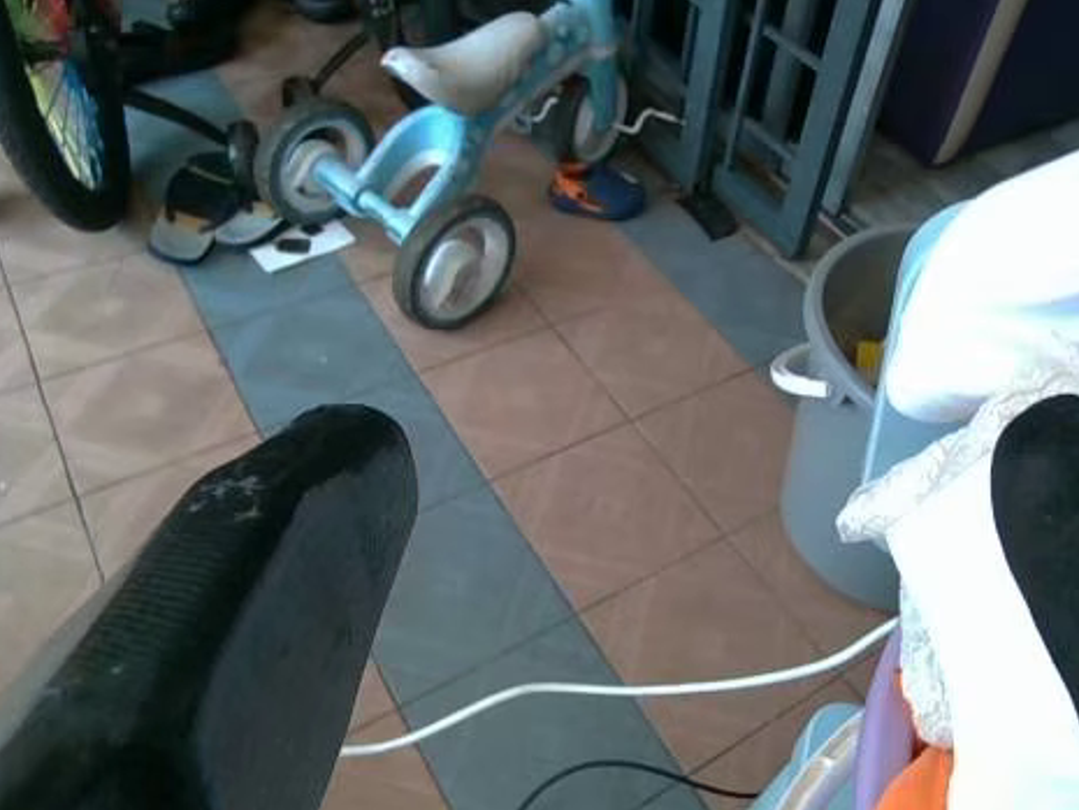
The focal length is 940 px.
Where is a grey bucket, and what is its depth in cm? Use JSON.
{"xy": [852, 288], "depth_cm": 93.5}
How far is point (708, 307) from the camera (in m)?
1.23
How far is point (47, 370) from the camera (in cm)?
106.8
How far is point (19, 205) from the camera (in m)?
1.23
